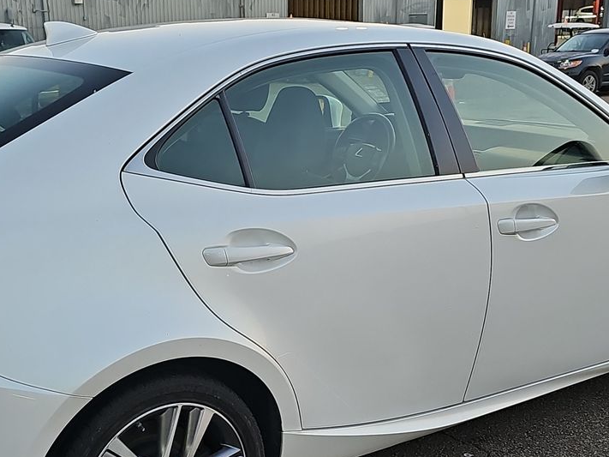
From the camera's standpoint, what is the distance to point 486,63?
356 centimetres

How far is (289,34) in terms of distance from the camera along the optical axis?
309cm

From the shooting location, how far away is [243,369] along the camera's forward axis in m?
2.61

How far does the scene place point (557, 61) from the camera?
24.8 m

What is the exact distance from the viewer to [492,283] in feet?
10.5

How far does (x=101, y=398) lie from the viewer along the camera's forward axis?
2.33m

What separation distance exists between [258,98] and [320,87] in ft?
0.90

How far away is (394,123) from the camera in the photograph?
3187mm

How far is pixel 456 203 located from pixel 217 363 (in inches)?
41.1

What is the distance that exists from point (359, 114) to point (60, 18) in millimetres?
27957

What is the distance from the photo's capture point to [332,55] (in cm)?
311

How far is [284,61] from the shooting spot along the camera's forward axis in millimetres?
2967

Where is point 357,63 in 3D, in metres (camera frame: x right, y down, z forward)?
(0.18, -0.56, 3.18)

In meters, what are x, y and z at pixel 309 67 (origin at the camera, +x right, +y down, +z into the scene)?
(0.01, -0.53, 3.04)

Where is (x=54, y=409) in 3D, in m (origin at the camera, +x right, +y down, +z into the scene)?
(-0.63, 0.45, 2.19)

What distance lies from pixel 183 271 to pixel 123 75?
67 cm

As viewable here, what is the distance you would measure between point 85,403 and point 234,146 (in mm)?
927

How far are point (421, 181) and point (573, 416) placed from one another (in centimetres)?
153
